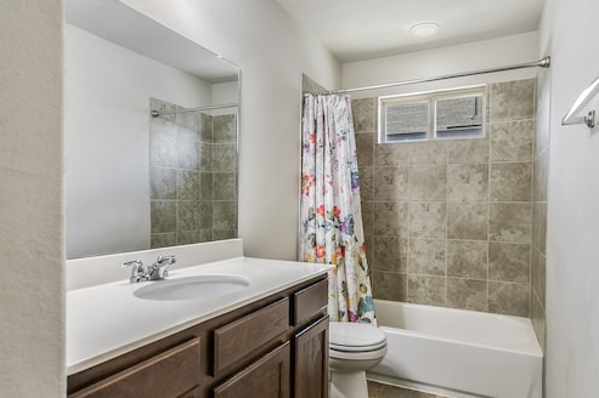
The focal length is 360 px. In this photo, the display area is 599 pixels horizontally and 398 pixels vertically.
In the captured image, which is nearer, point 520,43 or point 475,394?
point 475,394

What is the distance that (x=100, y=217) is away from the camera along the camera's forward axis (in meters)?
1.35

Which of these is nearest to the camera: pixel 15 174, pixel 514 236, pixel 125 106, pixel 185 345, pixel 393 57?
pixel 15 174

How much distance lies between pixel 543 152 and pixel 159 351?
215 cm

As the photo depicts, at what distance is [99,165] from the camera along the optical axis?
1.37 meters

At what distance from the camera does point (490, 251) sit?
2625 mm

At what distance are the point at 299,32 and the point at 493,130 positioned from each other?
5.26 ft

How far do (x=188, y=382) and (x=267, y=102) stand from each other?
5.43 ft

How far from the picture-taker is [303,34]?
2.61 m

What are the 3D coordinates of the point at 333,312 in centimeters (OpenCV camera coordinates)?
(25, 81, 252)

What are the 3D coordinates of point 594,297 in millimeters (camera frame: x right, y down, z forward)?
(857, 287, 964)

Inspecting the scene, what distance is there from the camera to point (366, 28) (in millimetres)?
2573

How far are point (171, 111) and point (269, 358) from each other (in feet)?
3.71

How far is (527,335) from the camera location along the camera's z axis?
2.28 m

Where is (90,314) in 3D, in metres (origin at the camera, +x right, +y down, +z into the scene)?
(-0.54, 0.30, 0.98)

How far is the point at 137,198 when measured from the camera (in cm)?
151

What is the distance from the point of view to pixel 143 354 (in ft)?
2.76

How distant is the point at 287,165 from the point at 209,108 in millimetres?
711

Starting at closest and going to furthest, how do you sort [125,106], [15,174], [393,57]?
[15,174] < [125,106] < [393,57]

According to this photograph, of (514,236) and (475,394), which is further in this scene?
(514,236)

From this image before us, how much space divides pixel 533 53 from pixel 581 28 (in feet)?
4.90

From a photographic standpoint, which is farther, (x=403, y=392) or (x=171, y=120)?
(x=403, y=392)

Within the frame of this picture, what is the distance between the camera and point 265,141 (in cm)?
219
